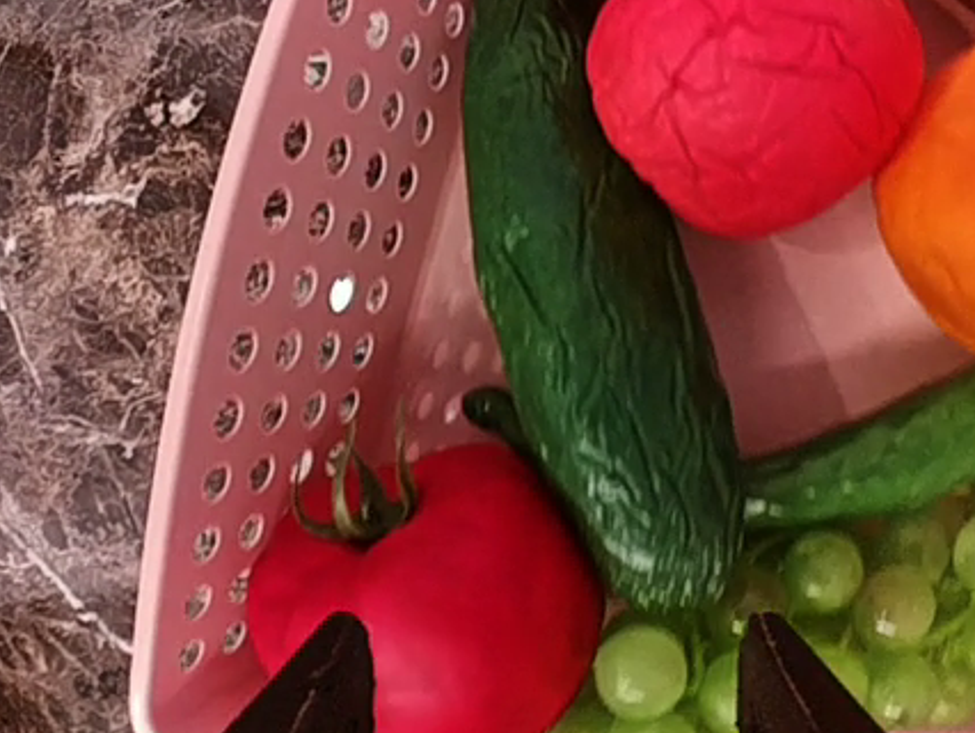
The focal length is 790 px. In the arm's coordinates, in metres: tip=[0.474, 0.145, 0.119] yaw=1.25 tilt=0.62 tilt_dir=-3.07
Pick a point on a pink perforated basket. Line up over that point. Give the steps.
Pink perforated basket: pixel (333, 301)
Where the gripper would land: (623, 562)
Offset right in the picture ≈ -0.071 m
Offset up in the picture ≈ 0.051 m
Picture right, in the arm's axes = (cos(yaw), sin(yaw)) = (cos(1.25), sin(1.25)) = (0.315, 0.949)
Picture up, in the arm's axes = (-sin(yaw), cos(yaw)) = (-0.949, 0.315)
Move = offset right × picture right + offset up × picture up = -0.071 × (0.315, 0.949) + 0.051 × (-0.949, 0.315) = (-0.071, -0.051) m
Target = tip + move = (0.474, 0.145) + (-0.071, -0.051) = (0.403, 0.094) m
Distance to move = √((-0.071)² + (-0.051)²) = 0.087 m
Already lined up (within 0.02 m)? 0.087 ≥ 0.02, so no
